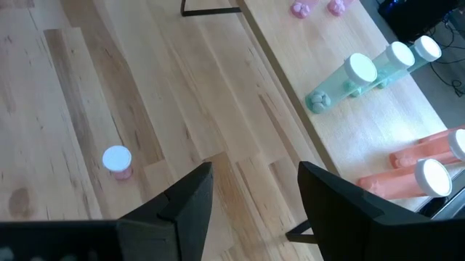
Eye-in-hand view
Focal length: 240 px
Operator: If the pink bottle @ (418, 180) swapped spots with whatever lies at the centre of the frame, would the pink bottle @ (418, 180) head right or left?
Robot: Left.
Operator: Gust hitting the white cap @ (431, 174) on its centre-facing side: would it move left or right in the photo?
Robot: Right.
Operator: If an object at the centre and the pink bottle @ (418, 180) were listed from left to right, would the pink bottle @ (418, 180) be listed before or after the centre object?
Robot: After.
